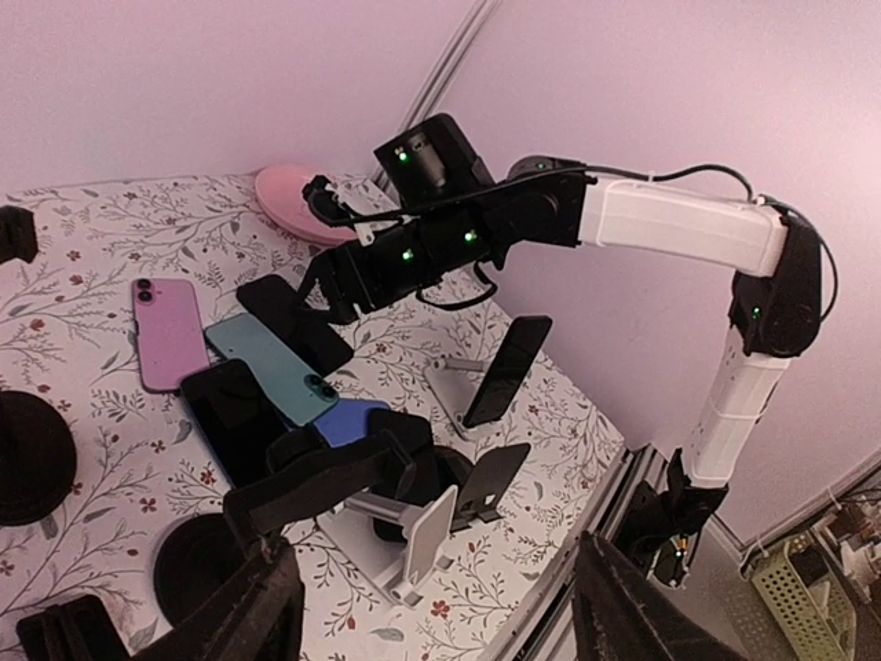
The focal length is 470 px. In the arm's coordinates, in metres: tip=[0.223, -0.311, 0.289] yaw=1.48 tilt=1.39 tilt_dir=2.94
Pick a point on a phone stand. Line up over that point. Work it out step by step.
Phone stand: pixel (430, 533)
Going straight down, the gripper lands: below the image
Offset right in the image ≈ 0.112 m
Offset up in the image ≈ 0.126 m
Image right, in the arm's axes = (cos(yaw), sin(yaw)) = (cos(1.48), sin(1.48)) = (0.091, 0.996)
Image up, in the arm's axes = (-sin(yaw), cos(yaw)) = (-0.996, 0.091)
Move = offset right × image right + offset up × image up = 0.112 × (0.091, 0.996) + 0.126 × (-0.996, 0.091) = (-0.115, 0.123) m
Goal = tip + move = (0.223, -0.311) + (-0.115, 0.123) = (0.108, -0.188) m
Distance to move = √((-0.115)² + 0.123²) = 0.168 m
Lined up to begin with (within 0.02 m)? 0.168 ≥ 0.02, so no
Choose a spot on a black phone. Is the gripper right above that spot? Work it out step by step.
Black phone: pixel (525, 338)
Going straight down, the gripper lands: below the image
Offset right in the image ≈ 0.191 m
Offset up in the image ≈ 0.345 m
Image right, in the arm's axes = (cos(yaw), sin(yaw)) = (cos(1.48), sin(1.48)) = (0.091, 0.996)
Image up, in the arm's axes = (-sin(yaw), cos(yaw)) = (-0.996, 0.091)
Move = offset right × image right + offset up × image up = 0.191 × (0.091, 0.996) + 0.345 × (-0.996, 0.091) = (-0.326, 0.222) m
Goal = tip + move = (0.223, -0.311) + (-0.326, 0.222) = (-0.103, -0.089) m
Distance to move = √((-0.326)² + 0.222²) = 0.394 m
Lined up (within 0.02 m)? 0.394 ≥ 0.02, so no
